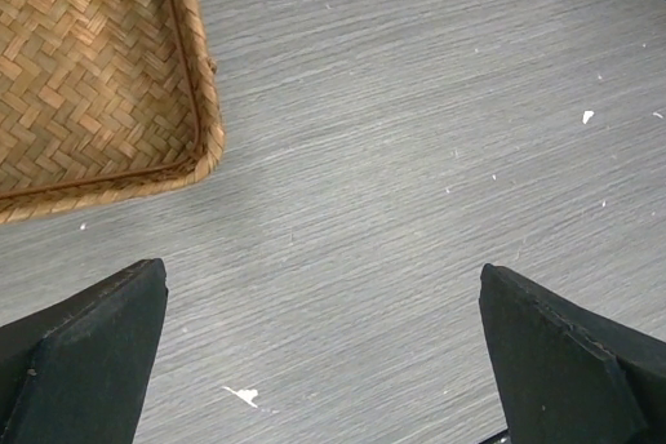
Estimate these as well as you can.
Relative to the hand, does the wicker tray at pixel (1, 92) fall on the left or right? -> left
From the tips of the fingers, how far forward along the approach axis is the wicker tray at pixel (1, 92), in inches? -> roughly 4.6 inches
